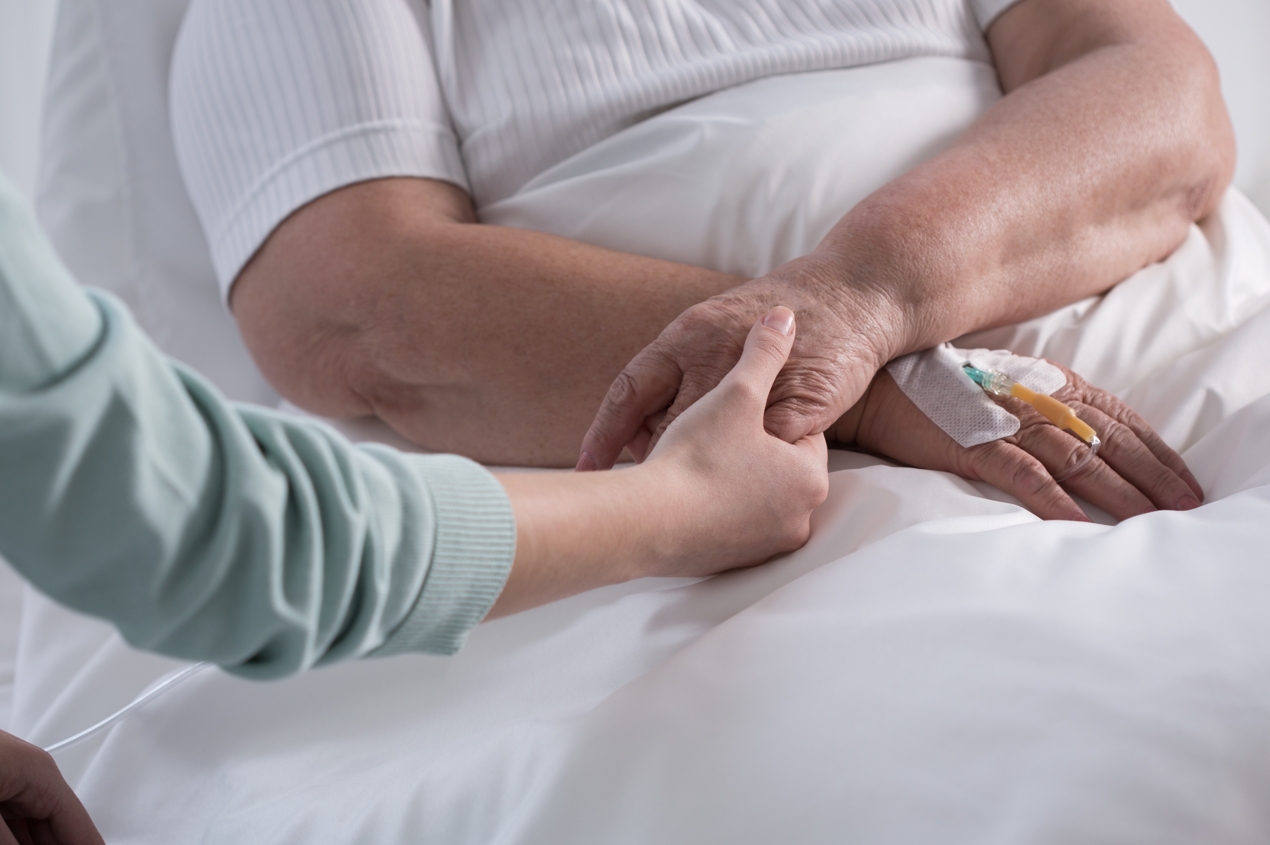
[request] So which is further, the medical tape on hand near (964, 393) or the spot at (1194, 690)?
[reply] medical tape on hand near (964, 393)
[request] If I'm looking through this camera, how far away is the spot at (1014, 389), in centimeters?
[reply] 53.0
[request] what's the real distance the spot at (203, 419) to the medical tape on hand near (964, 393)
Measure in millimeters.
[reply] 369
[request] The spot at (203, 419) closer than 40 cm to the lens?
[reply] yes
